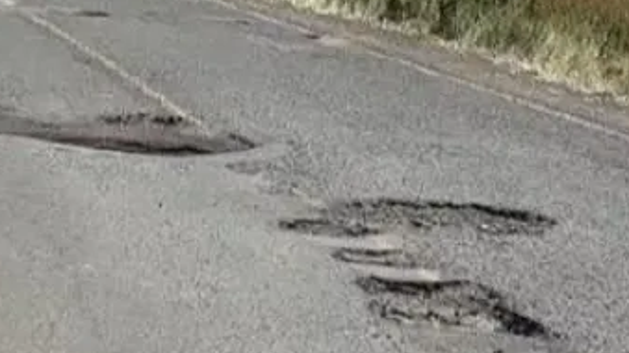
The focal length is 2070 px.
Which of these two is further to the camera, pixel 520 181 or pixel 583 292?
pixel 520 181

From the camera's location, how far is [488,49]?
73.2 ft

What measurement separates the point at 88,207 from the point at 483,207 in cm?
216

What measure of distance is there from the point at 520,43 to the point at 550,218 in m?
11.6

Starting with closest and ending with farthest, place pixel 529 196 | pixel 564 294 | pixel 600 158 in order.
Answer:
pixel 564 294
pixel 529 196
pixel 600 158

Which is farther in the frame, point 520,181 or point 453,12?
point 453,12

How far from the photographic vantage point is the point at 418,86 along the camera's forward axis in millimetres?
17306

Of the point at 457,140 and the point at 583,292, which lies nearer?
the point at 583,292

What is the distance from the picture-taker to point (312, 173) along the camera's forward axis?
11.8 meters

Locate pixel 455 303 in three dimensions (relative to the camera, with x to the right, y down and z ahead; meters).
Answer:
(0.58, 0.52, 8.58)

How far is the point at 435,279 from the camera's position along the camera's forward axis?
900 centimetres

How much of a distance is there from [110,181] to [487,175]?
92.3 inches

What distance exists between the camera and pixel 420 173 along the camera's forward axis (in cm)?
1201

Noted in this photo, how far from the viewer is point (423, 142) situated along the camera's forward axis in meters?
13.5

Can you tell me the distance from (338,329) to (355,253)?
1601mm

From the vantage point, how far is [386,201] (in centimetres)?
1092

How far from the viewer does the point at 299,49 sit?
20.3m

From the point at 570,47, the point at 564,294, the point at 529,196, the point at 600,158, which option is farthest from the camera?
the point at 570,47

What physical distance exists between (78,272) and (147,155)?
145 inches

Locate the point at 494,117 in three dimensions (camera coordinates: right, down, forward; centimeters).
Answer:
(133, -43, 1540)

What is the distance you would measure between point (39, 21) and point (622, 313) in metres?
13.2

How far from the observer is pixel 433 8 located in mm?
24989

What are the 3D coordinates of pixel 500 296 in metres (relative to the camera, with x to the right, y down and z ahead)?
(0.78, 0.50, 8.75)
